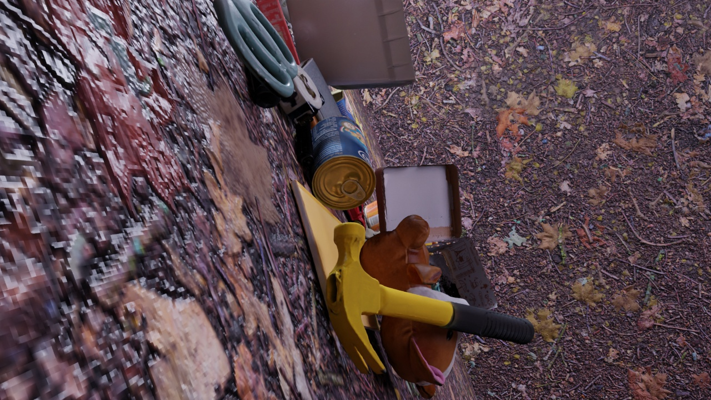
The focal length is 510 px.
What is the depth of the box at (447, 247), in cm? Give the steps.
Endpoints: (434, 164), (476, 307)
True size ≈ 24.0 cm
Size in the image = √((476 − 434)² + (307 − 164)²) = 149 px
Depth = focal length × true size ÷ size in the image = 510 × 24.0 ÷ 149 = 82.1 cm
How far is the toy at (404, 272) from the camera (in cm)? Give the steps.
Endpoints: (384, 231), (431, 397)
True size ≈ 20.8 cm
Size in the image = √((431 − 384)² + (397 − 231)²) = 173 px
Depth = focal length × true size ÷ size in the image = 510 × 20.8 ÷ 173 = 61.3 cm
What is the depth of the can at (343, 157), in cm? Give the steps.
Endpoints: (342, 116), (342, 210)
True size ≈ 11.8 cm
Size in the image = 210 − 116 = 94 px
Depth = focal length × true size ÷ size in the image = 510 × 11.8 ÷ 94 = 64.0 cm
